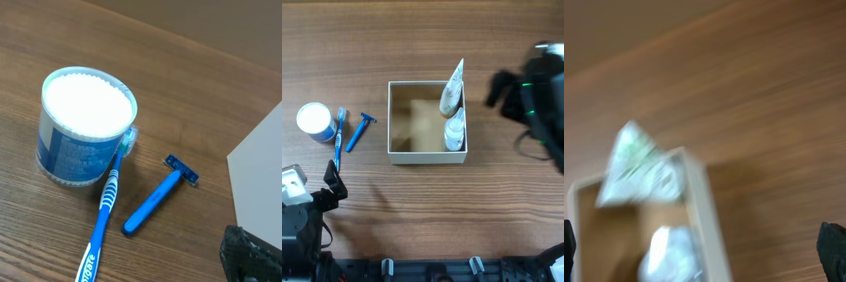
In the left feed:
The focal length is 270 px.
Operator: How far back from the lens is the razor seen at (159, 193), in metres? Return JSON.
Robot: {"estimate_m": 0.277}
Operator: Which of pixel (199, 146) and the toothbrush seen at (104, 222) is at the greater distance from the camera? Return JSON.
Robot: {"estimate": "pixel (199, 146)"}
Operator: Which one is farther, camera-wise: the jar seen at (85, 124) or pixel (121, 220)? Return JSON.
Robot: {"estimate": "pixel (121, 220)"}
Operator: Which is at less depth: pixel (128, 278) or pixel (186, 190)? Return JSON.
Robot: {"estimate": "pixel (128, 278)"}
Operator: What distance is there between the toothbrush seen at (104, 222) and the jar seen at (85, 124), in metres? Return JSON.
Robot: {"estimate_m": 0.089}
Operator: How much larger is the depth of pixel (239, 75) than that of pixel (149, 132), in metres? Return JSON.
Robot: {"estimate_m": 0.200}
